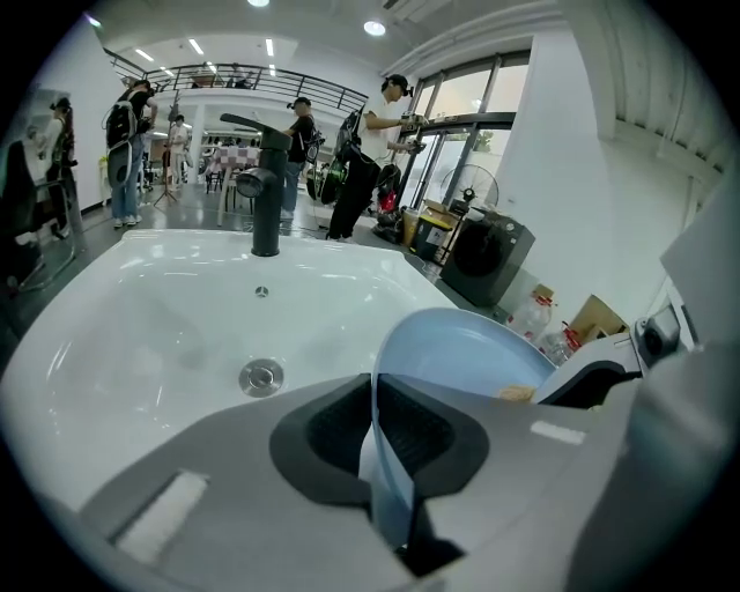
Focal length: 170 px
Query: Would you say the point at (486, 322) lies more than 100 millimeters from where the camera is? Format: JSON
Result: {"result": true}
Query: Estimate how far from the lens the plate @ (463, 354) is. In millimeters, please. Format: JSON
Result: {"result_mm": 177}
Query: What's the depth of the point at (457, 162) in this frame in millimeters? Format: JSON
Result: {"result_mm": 2461}
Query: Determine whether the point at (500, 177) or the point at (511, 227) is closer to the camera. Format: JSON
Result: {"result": "point at (511, 227)"}
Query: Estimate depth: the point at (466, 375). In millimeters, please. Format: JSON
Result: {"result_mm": 164}
